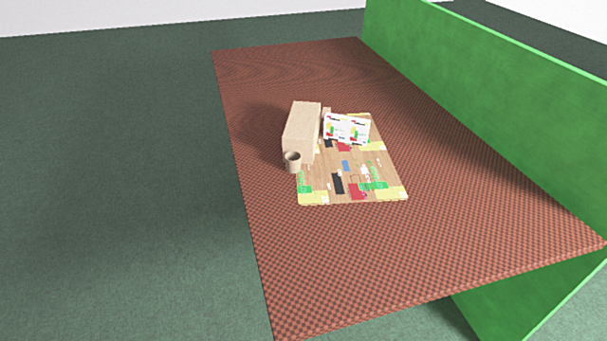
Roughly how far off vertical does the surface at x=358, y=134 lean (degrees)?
0
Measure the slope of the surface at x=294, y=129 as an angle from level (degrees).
0
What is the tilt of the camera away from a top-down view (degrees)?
49
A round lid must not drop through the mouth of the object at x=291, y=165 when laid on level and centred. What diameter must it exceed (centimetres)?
5
